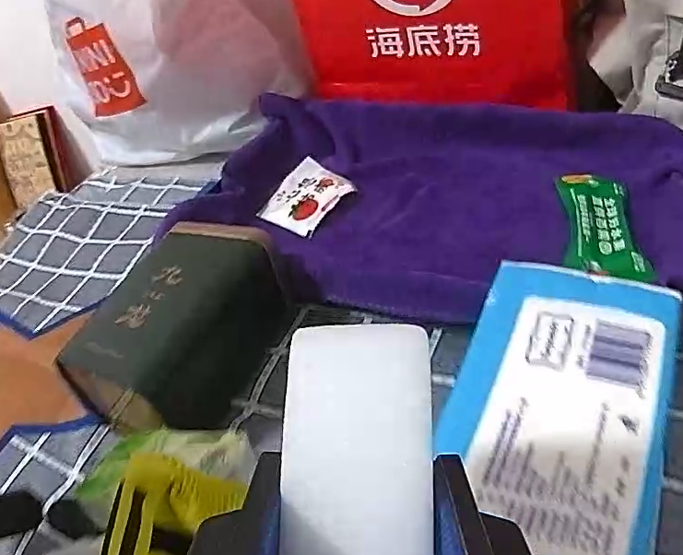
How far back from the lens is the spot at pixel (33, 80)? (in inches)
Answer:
Around 31.7 inches.
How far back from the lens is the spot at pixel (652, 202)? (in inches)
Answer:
Around 13.3 inches.
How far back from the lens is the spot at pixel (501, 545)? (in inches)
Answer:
Around 3.3 inches.
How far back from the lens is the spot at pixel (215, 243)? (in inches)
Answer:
Around 12.5 inches.
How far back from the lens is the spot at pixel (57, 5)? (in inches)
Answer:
Around 16.9 inches.
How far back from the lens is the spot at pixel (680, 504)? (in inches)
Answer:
Around 8.0 inches.
